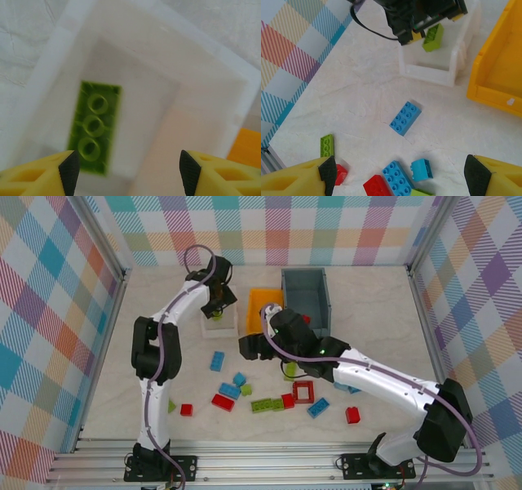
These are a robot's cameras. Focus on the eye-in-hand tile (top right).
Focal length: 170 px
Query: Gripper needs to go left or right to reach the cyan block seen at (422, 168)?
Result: right
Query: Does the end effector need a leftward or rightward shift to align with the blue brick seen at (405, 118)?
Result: right
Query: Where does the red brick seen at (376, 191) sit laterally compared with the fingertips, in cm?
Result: 3.9 left
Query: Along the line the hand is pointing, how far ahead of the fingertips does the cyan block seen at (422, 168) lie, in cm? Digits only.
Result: 13.0
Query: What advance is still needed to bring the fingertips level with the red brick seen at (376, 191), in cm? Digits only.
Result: 13.0
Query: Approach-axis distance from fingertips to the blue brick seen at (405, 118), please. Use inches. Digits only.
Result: 8.6
